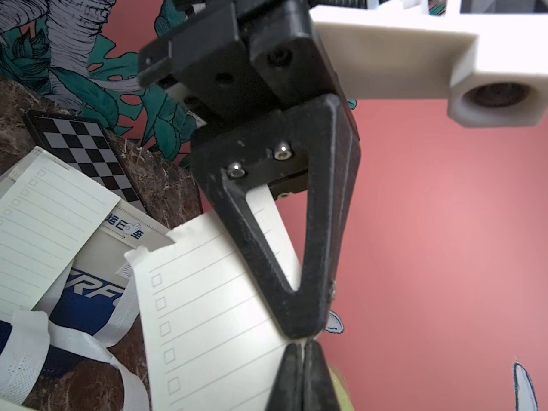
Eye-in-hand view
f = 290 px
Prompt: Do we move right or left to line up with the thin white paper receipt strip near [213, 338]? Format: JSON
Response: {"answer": "left"}

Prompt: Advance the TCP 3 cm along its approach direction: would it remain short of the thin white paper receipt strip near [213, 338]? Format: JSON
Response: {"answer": false}

